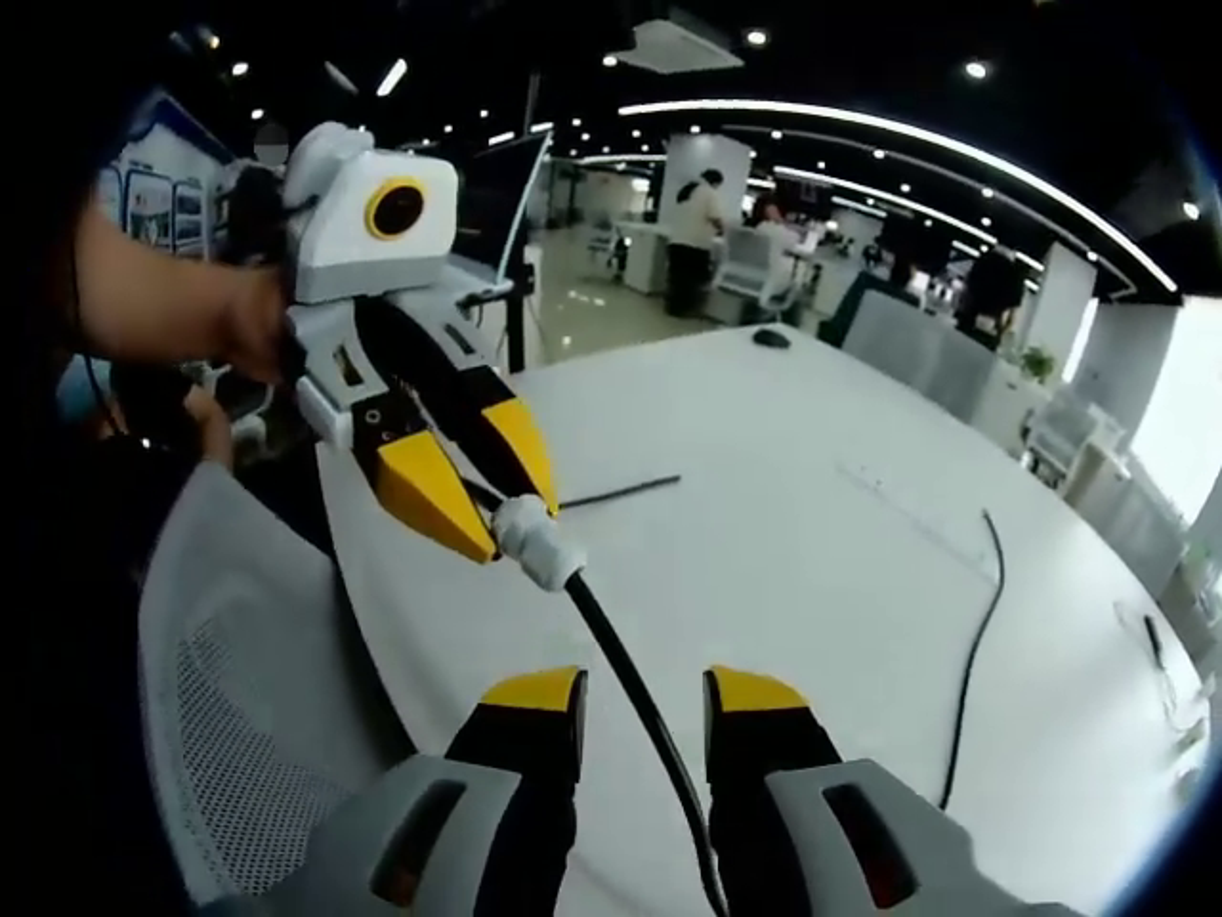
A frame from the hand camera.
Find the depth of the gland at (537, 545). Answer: Approximately 12 cm.
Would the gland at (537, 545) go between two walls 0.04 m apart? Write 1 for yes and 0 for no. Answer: 1
